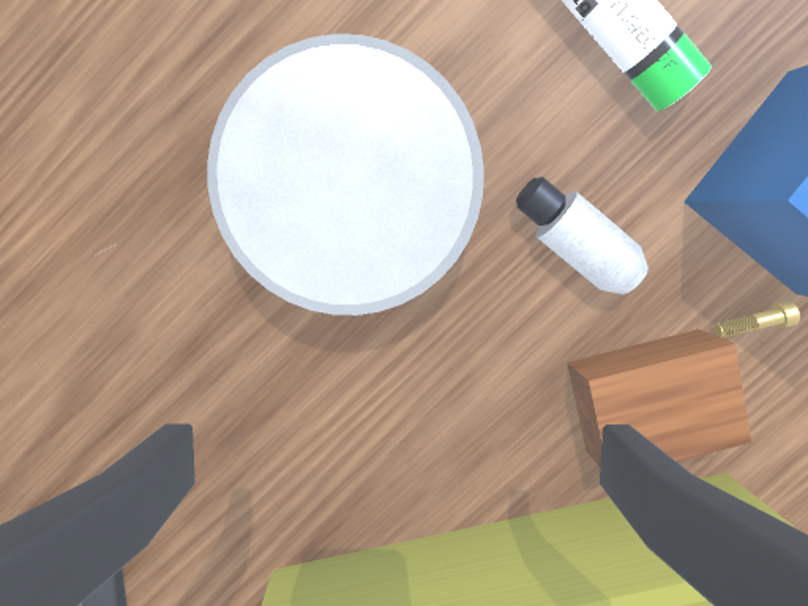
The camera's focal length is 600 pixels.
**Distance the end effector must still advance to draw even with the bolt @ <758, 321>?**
approx. 8.3 centimeters

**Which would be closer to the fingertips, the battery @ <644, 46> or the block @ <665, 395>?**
the block

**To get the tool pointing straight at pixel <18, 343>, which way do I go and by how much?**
left by 14.0 centimeters, up by 0.9 centimeters

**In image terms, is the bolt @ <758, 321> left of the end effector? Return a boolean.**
false

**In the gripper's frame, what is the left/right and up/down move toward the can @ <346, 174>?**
left by 1.6 centimeters, up by 6.8 centimeters

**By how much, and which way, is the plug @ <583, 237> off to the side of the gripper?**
right by 6.2 centimeters

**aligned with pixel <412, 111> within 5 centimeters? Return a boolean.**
false

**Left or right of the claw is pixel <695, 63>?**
right

